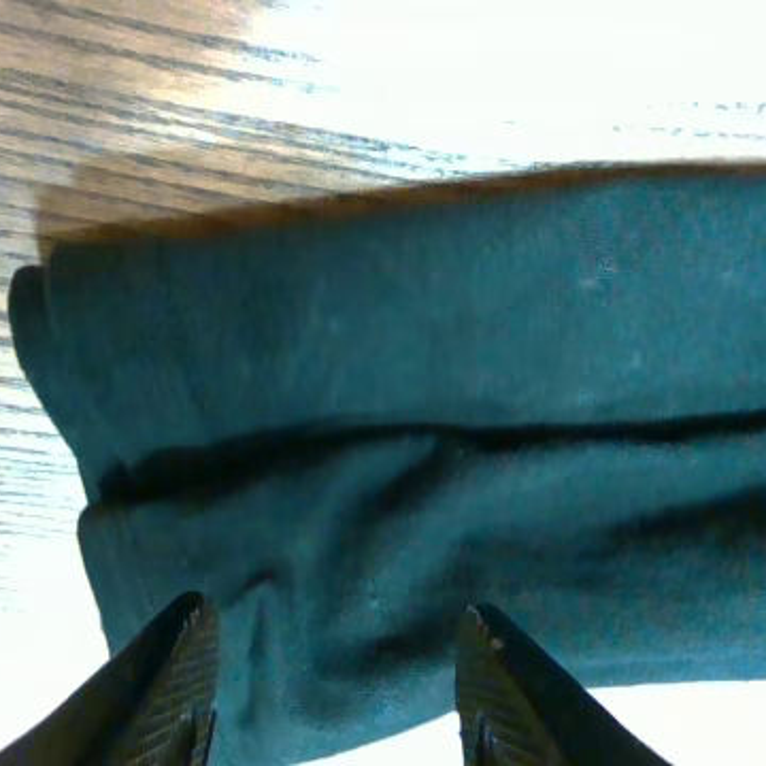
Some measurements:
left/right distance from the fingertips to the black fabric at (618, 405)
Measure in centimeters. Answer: right: 5.3 centimeters
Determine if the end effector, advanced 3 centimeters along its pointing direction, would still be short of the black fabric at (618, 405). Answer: yes
